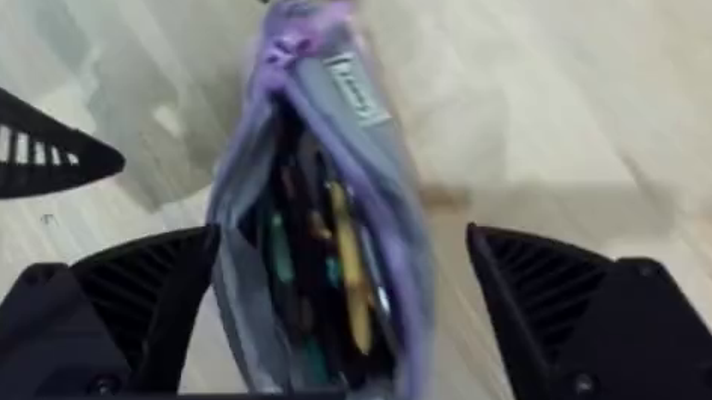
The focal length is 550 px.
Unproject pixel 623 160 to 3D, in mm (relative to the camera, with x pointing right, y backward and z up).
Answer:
(147, -308, 22)

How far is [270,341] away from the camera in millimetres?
259

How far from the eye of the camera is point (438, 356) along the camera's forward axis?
12.82 inches

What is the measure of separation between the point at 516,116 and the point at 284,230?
14.5cm

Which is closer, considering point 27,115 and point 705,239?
point 27,115

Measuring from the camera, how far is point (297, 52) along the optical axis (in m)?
0.24

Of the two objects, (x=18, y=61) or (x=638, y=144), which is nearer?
(x=638, y=144)

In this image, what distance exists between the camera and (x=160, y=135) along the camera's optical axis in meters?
0.34

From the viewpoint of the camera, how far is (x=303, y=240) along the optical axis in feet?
0.97

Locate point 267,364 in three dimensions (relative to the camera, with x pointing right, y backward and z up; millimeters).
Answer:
(-41, -253, -75)

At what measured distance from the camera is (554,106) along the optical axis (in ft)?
1.02

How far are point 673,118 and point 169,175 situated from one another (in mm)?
293

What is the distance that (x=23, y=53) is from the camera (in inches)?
13.85

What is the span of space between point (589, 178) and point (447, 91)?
92 mm

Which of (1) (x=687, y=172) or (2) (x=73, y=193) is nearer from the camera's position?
(1) (x=687, y=172)

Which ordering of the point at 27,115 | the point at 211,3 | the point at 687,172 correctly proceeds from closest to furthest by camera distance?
the point at 27,115 < the point at 687,172 < the point at 211,3

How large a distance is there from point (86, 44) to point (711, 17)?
36.5cm

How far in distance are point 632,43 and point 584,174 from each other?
0.248 ft

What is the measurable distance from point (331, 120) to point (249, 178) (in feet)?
0.15

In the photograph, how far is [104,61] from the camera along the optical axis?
345 mm

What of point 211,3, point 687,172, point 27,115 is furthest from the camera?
point 211,3

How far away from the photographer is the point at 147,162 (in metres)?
0.34

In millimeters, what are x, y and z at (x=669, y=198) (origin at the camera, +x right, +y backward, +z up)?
(170, -306, 1)
